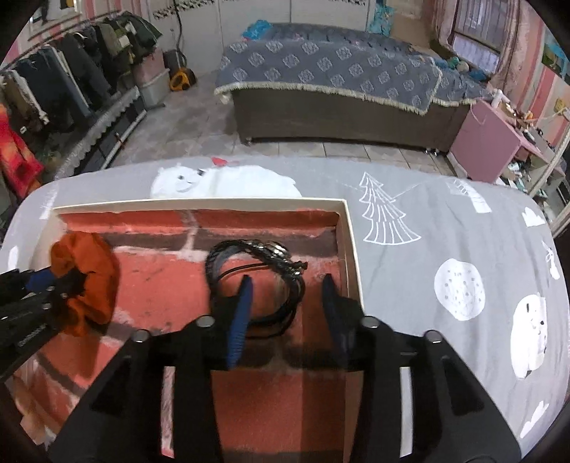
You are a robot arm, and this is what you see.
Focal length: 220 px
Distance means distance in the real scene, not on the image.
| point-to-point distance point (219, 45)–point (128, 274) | 330.0 cm |
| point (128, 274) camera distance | 14.8 cm |
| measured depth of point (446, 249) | 15.4 cm |
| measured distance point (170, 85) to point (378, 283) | 311.7 cm |
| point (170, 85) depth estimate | 212.5 cm |
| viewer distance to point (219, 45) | 214.3 cm |
